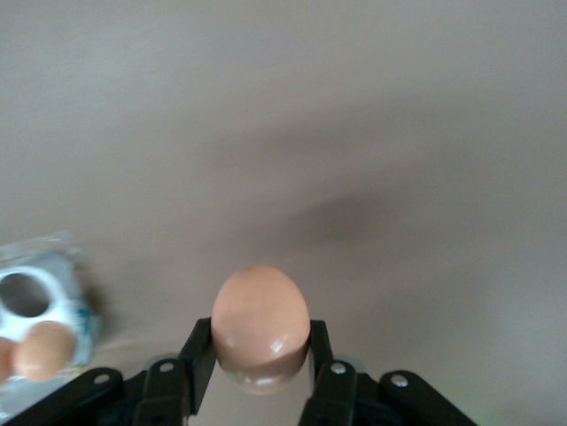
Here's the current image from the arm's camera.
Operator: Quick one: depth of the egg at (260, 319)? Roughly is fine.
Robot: The egg at (260, 319) sits about 14 cm away.
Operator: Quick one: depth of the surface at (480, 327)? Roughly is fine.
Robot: The surface at (480, 327) sits about 38 cm away.
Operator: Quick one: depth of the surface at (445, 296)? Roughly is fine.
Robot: The surface at (445, 296) sits about 36 cm away.
